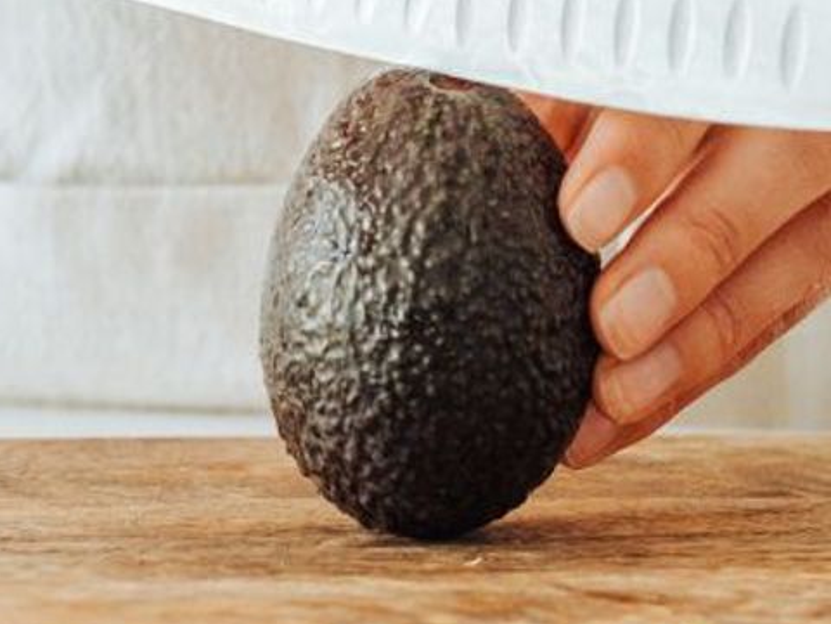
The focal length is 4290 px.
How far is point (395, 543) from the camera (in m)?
0.939
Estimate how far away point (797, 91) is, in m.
0.941
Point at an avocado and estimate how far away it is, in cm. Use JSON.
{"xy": [428, 307], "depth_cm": 91.6}
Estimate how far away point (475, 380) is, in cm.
91.6
